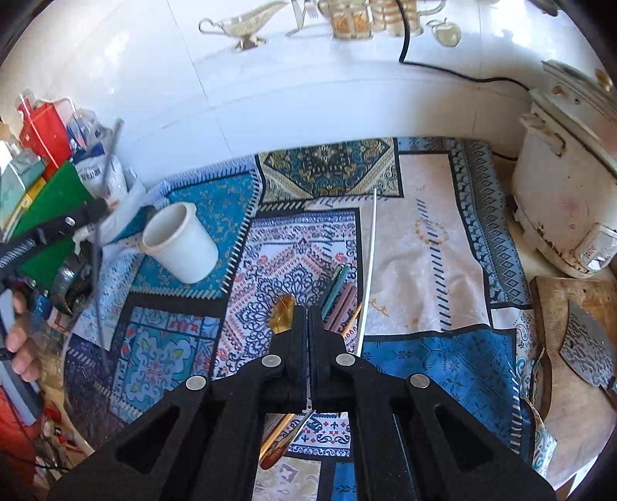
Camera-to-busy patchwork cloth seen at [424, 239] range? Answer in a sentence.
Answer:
I'd estimate 11.5 inches.
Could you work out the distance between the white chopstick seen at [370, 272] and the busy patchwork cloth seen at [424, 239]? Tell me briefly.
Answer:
Looks like 3.7 inches.
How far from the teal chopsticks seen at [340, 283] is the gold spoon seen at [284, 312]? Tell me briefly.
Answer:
~2.9 inches
